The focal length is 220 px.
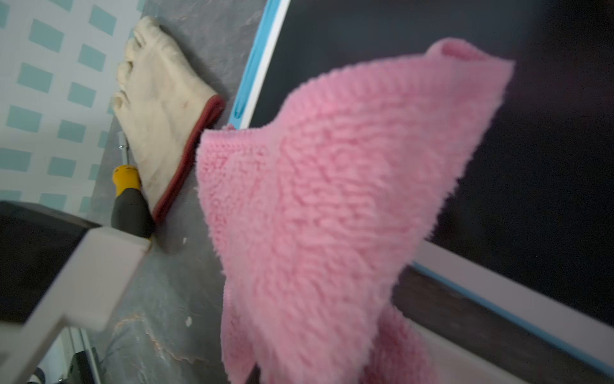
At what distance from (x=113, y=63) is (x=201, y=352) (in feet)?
1.570

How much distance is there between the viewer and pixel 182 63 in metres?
0.212

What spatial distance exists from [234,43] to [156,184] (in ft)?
0.477

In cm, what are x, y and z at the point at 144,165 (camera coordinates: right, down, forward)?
(-17.4, -2.3, 23.6)

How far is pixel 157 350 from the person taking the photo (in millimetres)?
187

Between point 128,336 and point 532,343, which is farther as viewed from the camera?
point 128,336

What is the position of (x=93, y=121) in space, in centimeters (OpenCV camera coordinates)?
(-37.9, -11.3, 38.9)

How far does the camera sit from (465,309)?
7.8 cm

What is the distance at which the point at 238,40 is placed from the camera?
0.182m

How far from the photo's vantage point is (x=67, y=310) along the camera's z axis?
0.077 meters

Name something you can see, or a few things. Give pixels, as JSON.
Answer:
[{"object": "pink cloth", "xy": [333, 199]}]

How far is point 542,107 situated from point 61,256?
176 mm

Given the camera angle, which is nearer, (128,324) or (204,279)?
(204,279)

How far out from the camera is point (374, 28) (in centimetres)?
10.8

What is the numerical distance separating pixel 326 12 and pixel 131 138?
0.271 m

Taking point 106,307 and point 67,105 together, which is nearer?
point 106,307

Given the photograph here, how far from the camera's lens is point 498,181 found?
7.6cm

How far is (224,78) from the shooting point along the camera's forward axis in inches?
7.35
